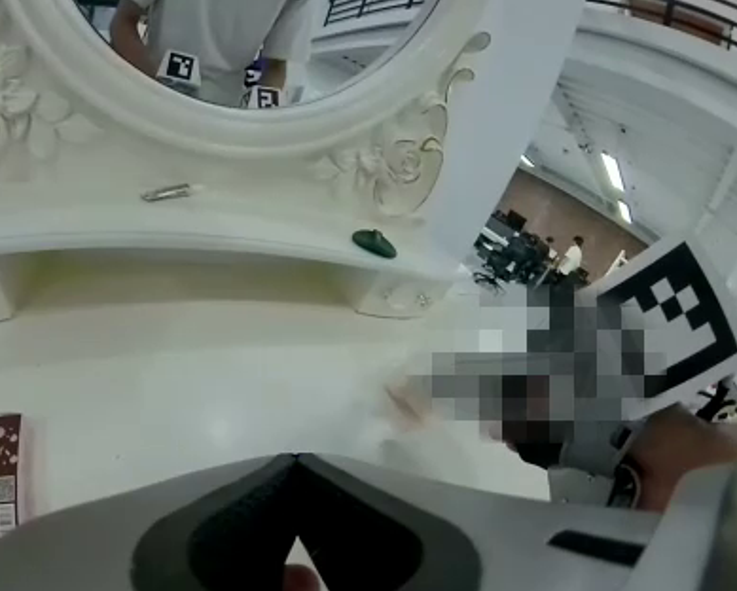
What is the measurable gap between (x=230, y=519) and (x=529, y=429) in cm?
17.4

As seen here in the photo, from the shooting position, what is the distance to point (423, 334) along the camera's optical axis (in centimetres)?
42.1

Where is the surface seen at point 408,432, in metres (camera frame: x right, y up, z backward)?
(0.042, -0.128, -0.259)

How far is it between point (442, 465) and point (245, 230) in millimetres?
285

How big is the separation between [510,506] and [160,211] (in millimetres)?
294

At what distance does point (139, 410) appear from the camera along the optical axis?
0.147 meters

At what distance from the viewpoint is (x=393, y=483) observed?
8.1cm

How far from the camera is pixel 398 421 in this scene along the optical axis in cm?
26.3

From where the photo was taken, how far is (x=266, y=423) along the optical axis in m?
0.194

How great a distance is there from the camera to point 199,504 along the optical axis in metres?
0.055

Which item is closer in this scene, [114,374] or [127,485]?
[127,485]

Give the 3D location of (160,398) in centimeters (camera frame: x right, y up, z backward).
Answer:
(-14.8, -7.6, -16.3)

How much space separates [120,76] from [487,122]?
0.532 m

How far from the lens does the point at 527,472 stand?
29.7 cm

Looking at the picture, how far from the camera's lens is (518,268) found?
15.178 feet

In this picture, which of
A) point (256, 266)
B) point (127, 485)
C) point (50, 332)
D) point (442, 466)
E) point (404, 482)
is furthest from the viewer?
point (256, 266)

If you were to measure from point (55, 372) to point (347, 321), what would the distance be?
12.18 inches

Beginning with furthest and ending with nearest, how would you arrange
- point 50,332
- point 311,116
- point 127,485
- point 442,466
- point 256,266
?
point 256,266 → point 311,116 → point 442,466 → point 50,332 → point 127,485

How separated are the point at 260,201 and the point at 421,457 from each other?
1.060 ft

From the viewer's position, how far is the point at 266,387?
0.727 ft

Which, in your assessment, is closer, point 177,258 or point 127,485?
point 127,485

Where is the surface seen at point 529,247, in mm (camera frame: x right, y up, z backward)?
(2551, 765, -4465)
